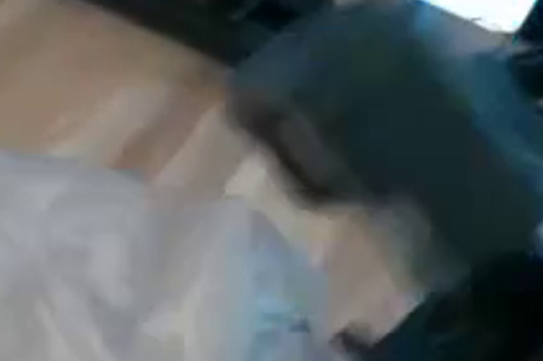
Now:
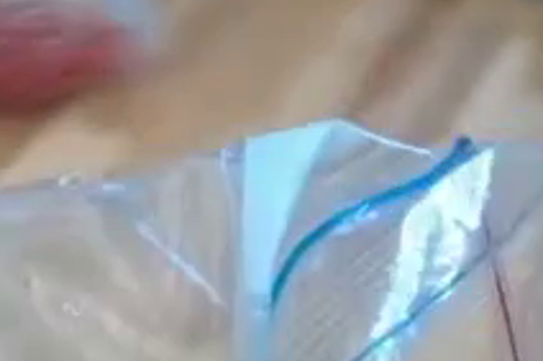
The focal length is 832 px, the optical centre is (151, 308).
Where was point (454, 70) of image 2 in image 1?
[205, 167]
